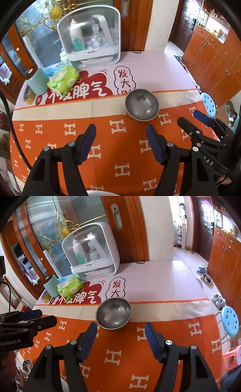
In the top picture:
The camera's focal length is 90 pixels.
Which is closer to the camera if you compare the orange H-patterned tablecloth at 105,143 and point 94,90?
The orange H-patterned tablecloth at 105,143, by the look of it.

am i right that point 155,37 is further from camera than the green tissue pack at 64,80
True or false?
True

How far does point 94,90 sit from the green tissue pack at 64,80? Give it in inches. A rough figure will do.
Somewhere around 5 in.

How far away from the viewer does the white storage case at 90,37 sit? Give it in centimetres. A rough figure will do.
About 31 cm from the camera.

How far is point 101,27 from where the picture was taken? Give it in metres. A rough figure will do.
I'd say 0.26 m.

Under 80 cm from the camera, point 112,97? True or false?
True

